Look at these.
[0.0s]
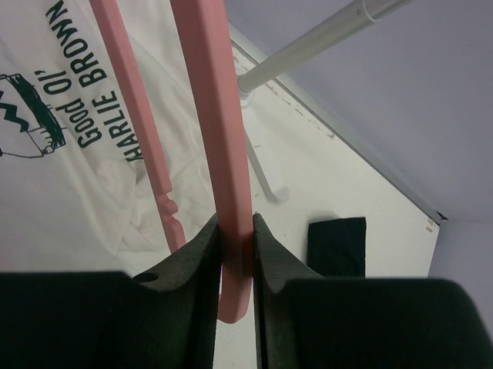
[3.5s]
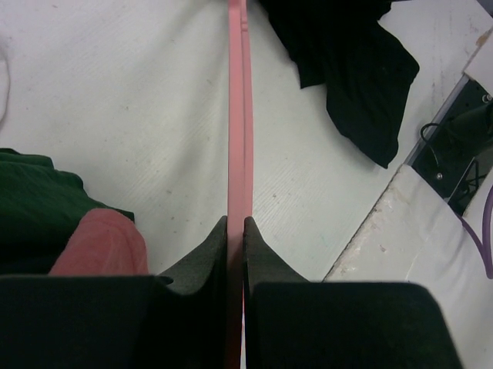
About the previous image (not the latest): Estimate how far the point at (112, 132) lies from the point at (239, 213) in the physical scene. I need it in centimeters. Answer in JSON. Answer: {"value_cm": 29.1}
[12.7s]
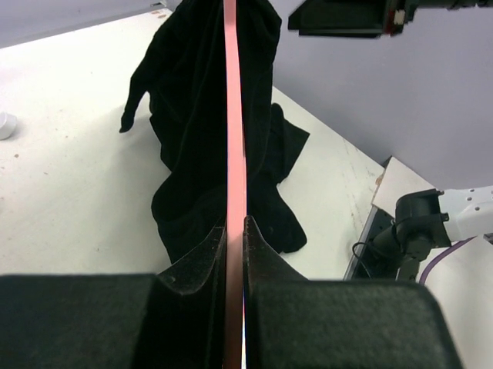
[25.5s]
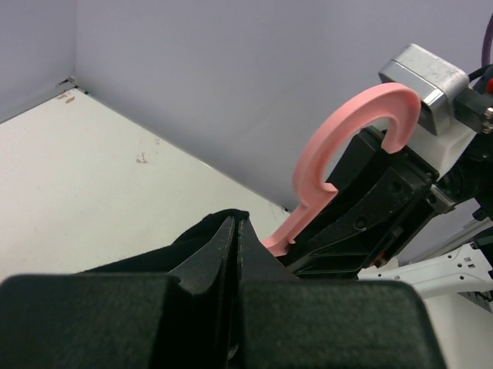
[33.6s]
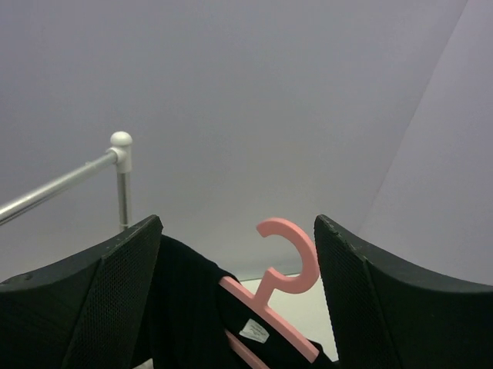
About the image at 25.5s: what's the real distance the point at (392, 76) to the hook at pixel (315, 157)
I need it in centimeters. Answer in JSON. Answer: {"value_cm": 7.5}
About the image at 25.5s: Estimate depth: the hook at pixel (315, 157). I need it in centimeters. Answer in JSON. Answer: {"value_cm": 14.3}
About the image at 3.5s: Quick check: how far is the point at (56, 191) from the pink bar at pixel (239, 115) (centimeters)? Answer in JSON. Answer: {"value_cm": 15.2}
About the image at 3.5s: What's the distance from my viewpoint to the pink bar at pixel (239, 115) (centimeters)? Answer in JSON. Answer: {"value_cm": 14.3}
